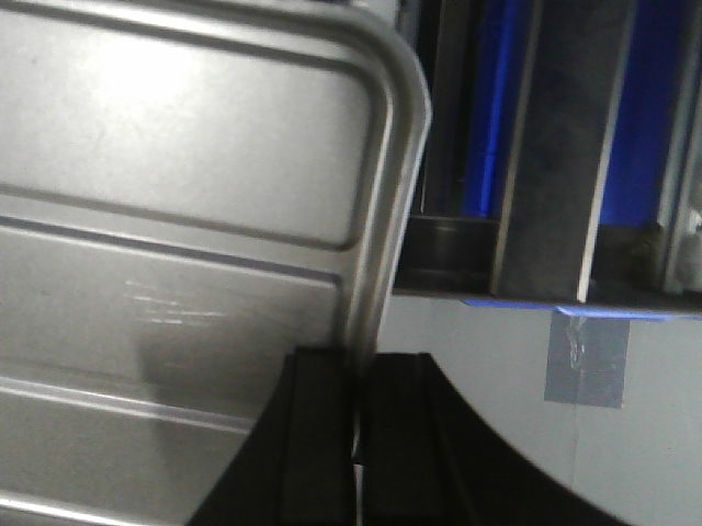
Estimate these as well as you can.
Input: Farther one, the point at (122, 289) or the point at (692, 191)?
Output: The point at (692, 191).
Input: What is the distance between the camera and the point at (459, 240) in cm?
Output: About 26.2cm.
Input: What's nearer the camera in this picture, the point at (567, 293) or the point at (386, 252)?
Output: The point at (386, 252).
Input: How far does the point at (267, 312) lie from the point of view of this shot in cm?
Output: About 12.4cm.
